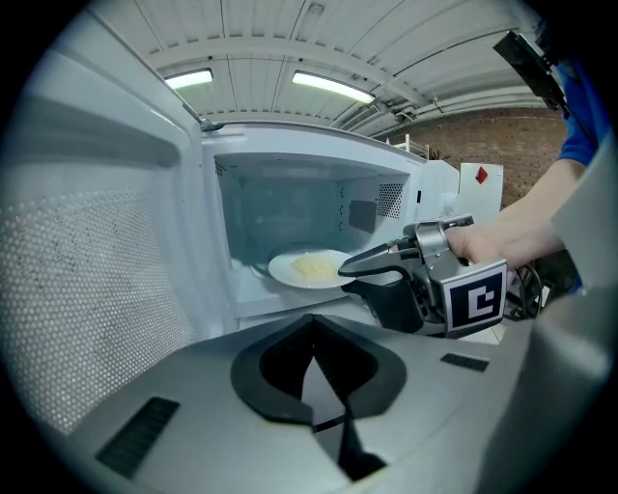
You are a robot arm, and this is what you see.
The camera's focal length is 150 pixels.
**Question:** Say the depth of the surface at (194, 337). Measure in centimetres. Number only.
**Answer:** 9.1

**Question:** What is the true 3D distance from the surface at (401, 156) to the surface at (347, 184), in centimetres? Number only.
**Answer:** 21.2

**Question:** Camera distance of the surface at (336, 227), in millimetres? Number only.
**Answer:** 472

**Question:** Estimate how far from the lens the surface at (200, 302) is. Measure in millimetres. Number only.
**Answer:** 110

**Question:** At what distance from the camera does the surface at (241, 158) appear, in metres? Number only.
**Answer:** 0.143

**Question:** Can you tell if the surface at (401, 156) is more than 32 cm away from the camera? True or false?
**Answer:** false

